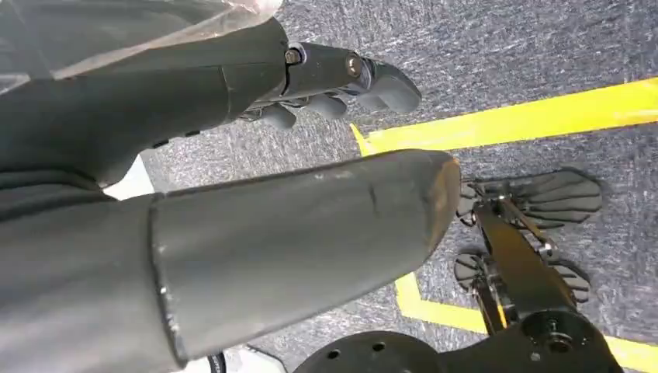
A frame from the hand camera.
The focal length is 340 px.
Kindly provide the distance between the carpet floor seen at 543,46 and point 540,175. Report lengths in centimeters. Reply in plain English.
The distance of the carpet floor seen at 543,46 from point 540,175 is about 19.1 cm.
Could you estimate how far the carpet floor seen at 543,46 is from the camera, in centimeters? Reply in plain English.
Relative to the camera, the carpet floor seen at 543,46 sits at a depth of 46.7 cm.
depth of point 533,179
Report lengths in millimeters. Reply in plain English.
Point 533,179 has a depth from the camera of 530 mm.
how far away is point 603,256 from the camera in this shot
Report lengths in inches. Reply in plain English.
The range from the camera to point 603,256 is 20.8 in.
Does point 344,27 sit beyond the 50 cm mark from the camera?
yes
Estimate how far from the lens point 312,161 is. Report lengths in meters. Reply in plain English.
The depth of point 312,161 is 0.815 m.
